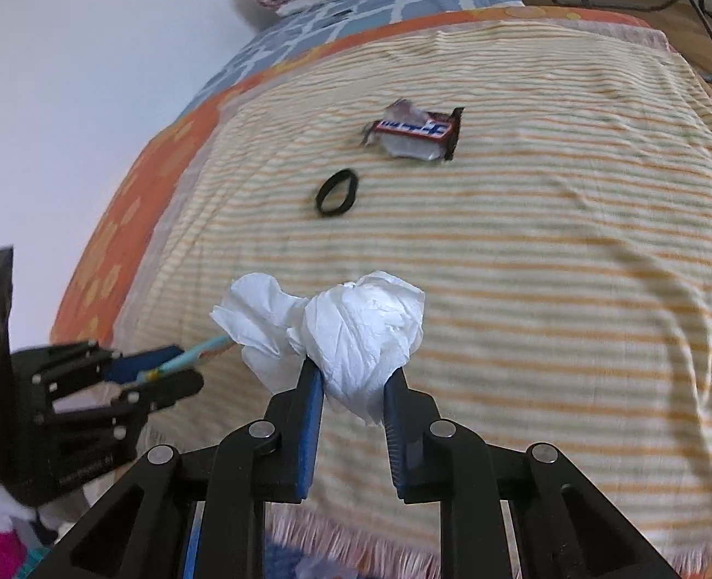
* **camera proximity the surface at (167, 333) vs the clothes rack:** No clothes rack visible
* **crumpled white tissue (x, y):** (354, 331)
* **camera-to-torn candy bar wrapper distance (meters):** 0.217
